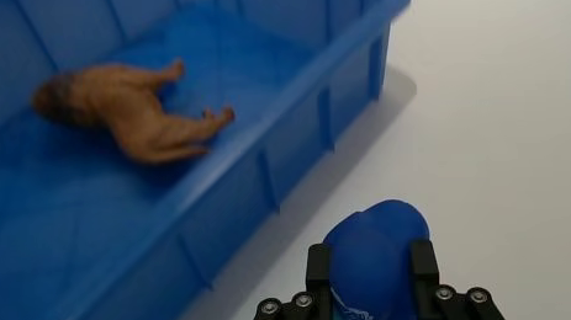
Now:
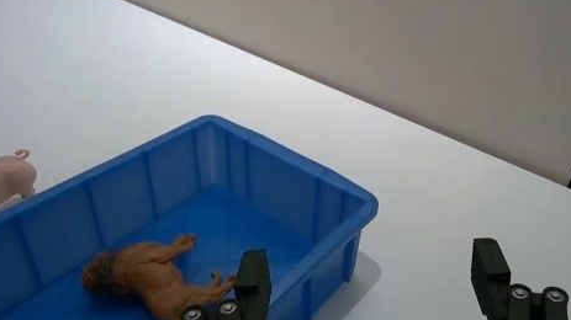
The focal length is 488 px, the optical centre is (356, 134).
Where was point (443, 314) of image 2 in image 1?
[499, 132]
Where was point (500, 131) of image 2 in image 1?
out of view
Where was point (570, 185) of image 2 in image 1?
out of view
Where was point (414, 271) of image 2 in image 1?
[459, 85]
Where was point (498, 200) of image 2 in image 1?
out of view
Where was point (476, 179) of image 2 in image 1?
out of view
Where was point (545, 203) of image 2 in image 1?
out of view
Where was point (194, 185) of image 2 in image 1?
out of view
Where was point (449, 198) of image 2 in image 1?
out of view
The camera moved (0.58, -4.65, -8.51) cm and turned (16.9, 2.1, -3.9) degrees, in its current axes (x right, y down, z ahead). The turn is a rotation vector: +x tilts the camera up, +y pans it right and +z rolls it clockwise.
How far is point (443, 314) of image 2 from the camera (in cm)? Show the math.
Match in image 1: (499, 132)
Lens distortion: small
Without the rotation = (499, 132) rotated by (-16.9, -2.1, 3.9) degrees = (481, 289)
Disparity in x = 481 - 443 = 38 px
Pixels from centre = 481 - 356 = 125 px
Depth = (focal length * move right - pixels from centre * move ahead) / disparity = (488 * 0.58 - 125 * (-8.51)) / 38 = (283.04 - (-1063.75)) / 38 = 1346.79 / 38 = 35.4 cm
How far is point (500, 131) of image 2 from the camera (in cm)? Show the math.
Match in image 1: out of view, so can't triangulate
Depth ~ 52.9 cm
